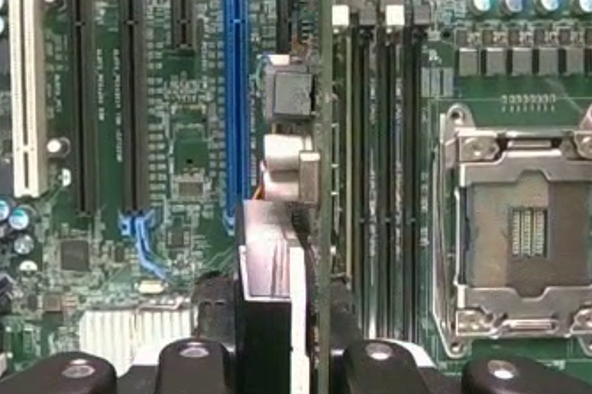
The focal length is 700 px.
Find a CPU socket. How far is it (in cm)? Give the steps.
Pixel: (525, 260)
Endpoints: (528, 129), (528, 338)
Span in the image = 338 - 129 = 209 px
Actual span: about 8.4 cm
Distance from the camera = focal length * actual span / span in the image = 700 * 8.4 / 209 = 28.1 cm
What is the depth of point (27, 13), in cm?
26.3
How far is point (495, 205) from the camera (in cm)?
27.5
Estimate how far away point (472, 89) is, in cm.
27.5
